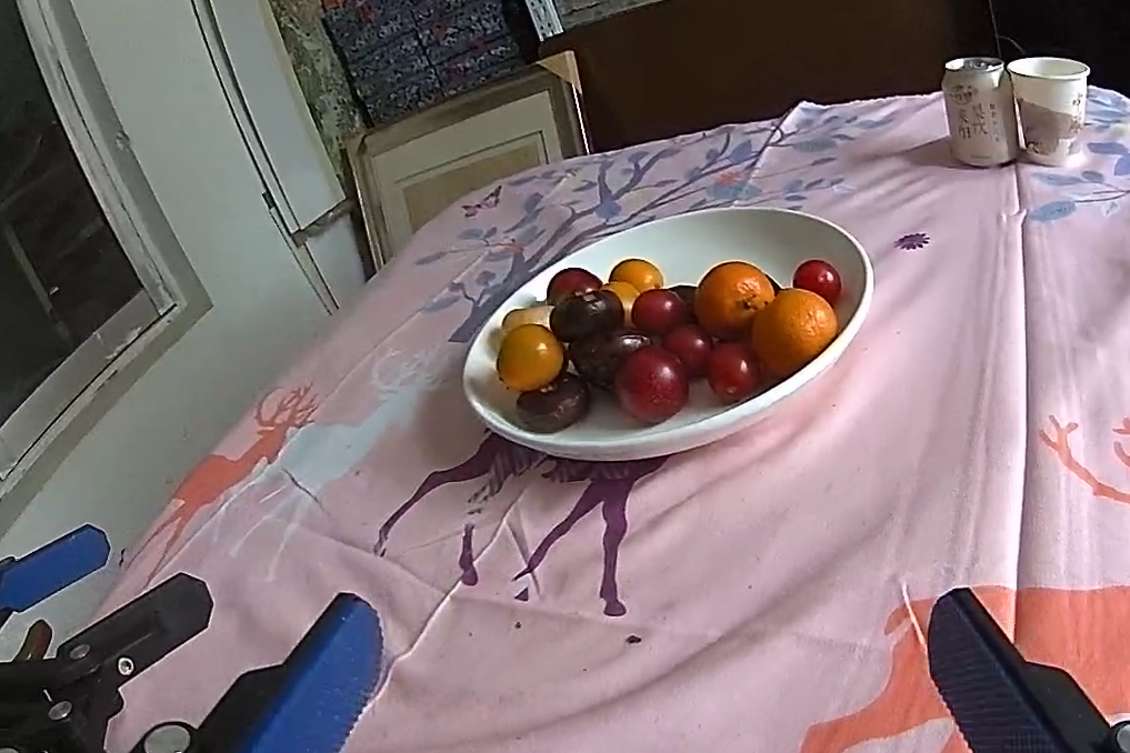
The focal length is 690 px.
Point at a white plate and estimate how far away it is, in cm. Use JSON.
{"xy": [686, 248], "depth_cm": 50.3}
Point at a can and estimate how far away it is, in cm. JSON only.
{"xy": [976, 87], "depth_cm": 48.6}
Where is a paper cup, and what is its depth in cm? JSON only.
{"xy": [1050, 87], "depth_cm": 44.4}
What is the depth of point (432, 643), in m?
0.30
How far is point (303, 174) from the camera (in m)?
1.49
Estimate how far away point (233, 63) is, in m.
1.24
